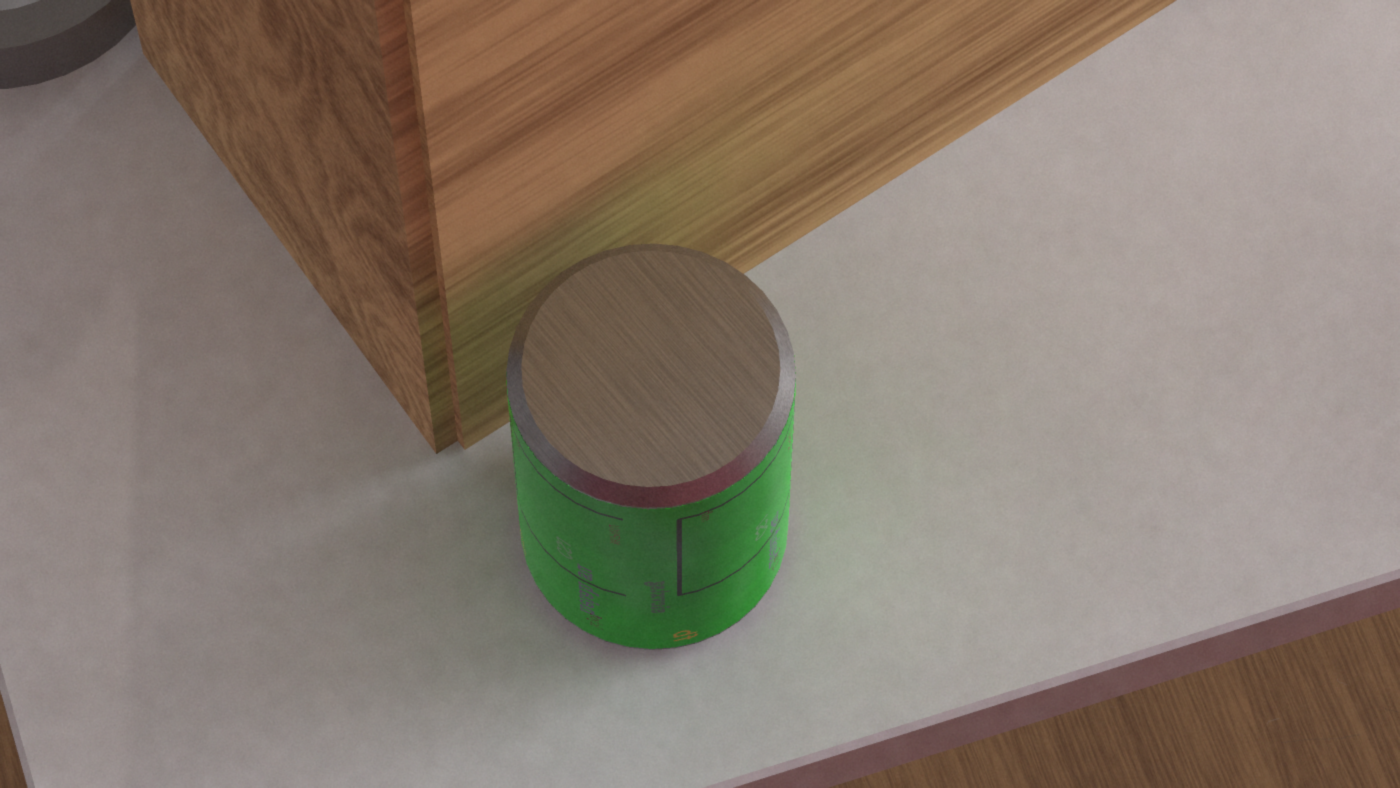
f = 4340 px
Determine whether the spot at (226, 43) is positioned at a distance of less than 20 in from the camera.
no
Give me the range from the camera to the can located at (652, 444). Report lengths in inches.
It's roughly 43.2 in from the lens.
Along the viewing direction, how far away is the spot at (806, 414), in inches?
I'd estimate 48.1 in.
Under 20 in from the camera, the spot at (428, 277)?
no
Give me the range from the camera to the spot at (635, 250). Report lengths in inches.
The depth is 44.1 in.
